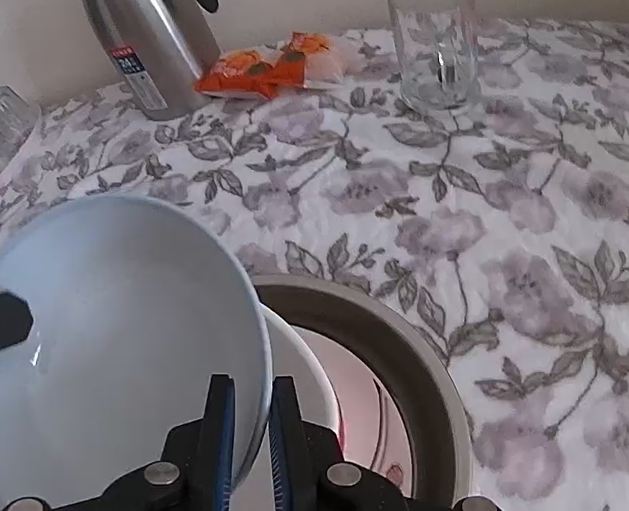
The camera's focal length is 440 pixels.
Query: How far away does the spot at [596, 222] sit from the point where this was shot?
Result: about 30.4 cm
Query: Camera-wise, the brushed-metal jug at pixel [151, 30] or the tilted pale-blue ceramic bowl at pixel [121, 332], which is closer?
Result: the tilted pale-blue ceramic bowl
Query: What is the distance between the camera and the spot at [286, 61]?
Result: about 45.2 cm
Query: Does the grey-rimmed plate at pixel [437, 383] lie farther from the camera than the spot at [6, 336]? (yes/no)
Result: yes
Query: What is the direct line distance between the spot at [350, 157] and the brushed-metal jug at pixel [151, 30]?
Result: about 26.3 cm
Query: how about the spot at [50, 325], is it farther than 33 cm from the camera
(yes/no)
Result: no
